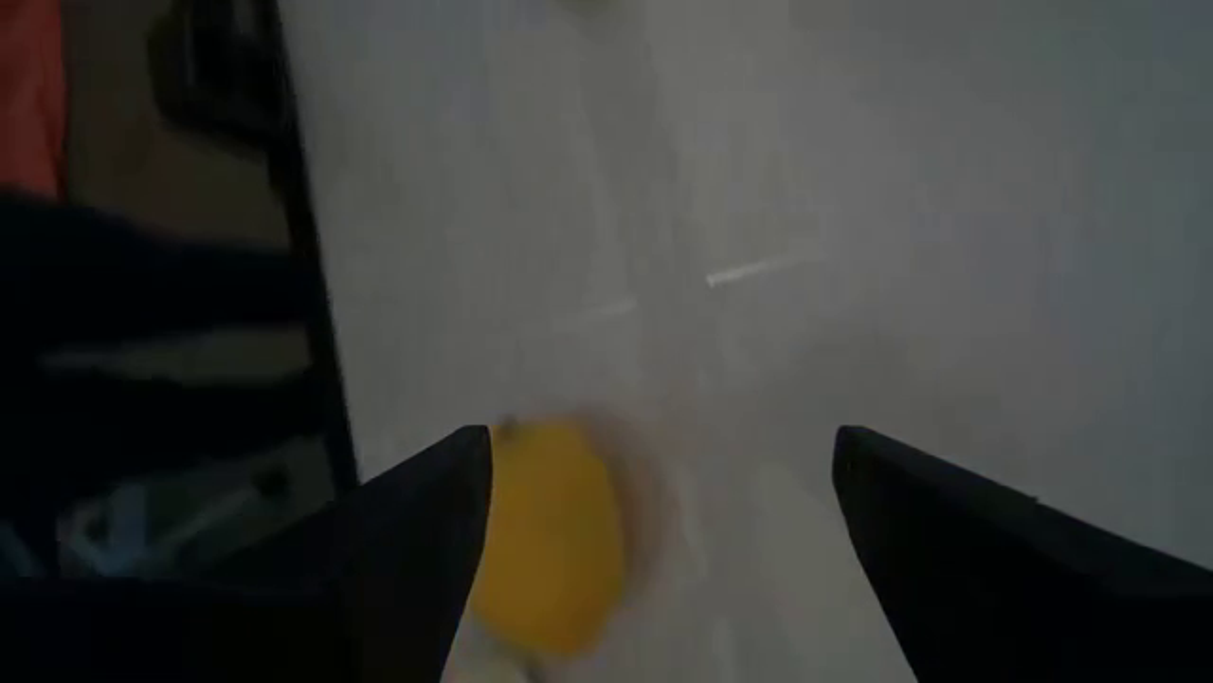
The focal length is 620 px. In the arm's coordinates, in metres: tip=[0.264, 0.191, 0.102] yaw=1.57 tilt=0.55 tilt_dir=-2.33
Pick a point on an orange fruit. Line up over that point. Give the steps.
Orange fruit: pixel (546, 535)
Where the gripper would land: (770, 404)
Offset right in the image ≈ -0.054 m
Offset up in the image ≈ -0.036 m
Image right, in the arm's axes = (cos(yaw), sin(yaw)) = (cos(1.57), sin(1.57)) = (0.001, 1.000)
Image up, in the arm's axes = (-sin(yaw), cos(yaw)) = (-1.000, 0.001)
Move = offset right × image right + offset up × image up = -0.054 × (0.001, 1.000) + (-0.036) × (-1.000, 0.001) = (0.036, -0.054) m
Goal = tip + move = (0.264, 0.191) + (0.036, -0.054) = (0.300, 0.137) m
Length of the move = √(0.036² + (-0.054)²) = 0.065 m
Lined up already (within 0.02 m)? 0.065 ≥ 0.02, so no
